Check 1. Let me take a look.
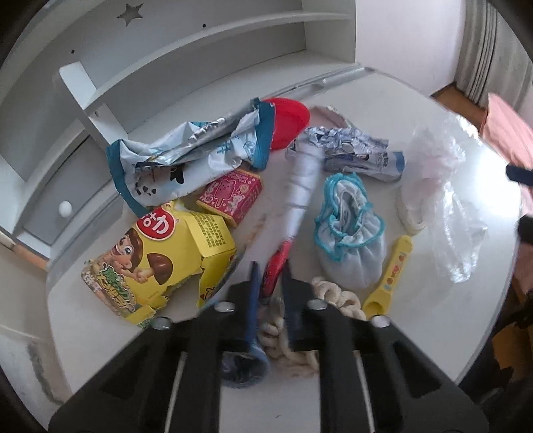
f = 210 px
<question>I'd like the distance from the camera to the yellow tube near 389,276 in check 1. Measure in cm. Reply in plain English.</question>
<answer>Maybe 13 centimeters.</answer>
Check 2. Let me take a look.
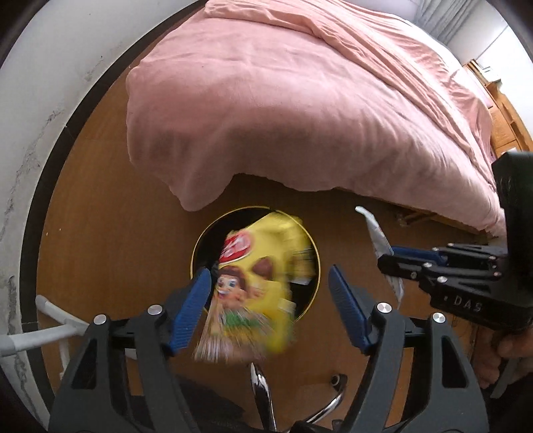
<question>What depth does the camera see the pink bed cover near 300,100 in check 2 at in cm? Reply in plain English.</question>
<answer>24 centimeters, roughly.</answer>
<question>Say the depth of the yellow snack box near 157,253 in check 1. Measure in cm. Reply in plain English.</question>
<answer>About 14 centimeters.</answer>
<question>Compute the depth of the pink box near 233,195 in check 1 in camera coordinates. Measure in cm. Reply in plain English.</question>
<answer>18 centimeters, roughly.</answer>
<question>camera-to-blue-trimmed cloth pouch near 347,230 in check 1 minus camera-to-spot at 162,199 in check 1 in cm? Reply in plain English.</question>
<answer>I'd say -2 centimeters.</answer>
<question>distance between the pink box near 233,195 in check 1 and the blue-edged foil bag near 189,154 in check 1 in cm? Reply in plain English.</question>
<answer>They're about 5 centimeters apart.</answer>
